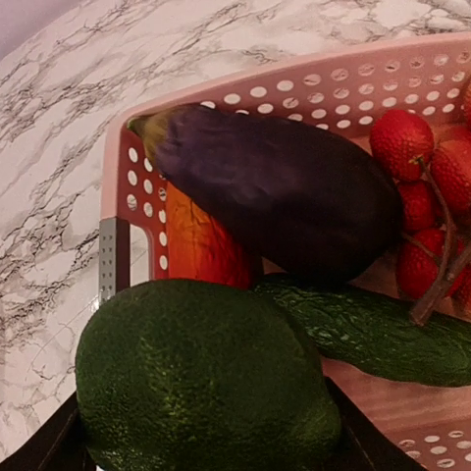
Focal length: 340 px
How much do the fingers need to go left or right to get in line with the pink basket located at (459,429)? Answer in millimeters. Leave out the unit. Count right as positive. 150
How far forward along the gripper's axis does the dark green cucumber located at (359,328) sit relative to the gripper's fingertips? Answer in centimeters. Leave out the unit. 5.0
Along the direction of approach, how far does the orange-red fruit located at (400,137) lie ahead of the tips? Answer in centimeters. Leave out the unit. 8.7
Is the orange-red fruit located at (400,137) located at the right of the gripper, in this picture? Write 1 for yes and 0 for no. 1
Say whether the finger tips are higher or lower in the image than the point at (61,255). lower
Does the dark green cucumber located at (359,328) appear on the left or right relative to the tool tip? right
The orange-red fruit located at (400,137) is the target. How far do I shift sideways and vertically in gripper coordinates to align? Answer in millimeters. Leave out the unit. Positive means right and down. (103, -68)
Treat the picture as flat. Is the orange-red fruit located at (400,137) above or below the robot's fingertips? above
